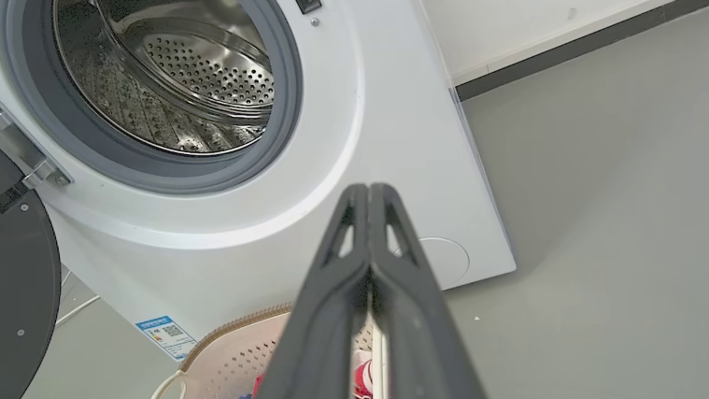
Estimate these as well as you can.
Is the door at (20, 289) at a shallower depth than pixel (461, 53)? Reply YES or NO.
YES
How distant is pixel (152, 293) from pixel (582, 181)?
roughly 72.3 centimeters
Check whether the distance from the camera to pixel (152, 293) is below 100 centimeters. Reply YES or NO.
YES
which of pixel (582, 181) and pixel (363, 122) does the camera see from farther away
Pixel (582, 181) is more distant.
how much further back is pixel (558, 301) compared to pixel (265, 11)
17.3 centimeters farther.
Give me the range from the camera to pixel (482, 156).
95.0 centimeters.
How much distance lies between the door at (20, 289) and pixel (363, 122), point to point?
Best guess: 46.4 centimeters.
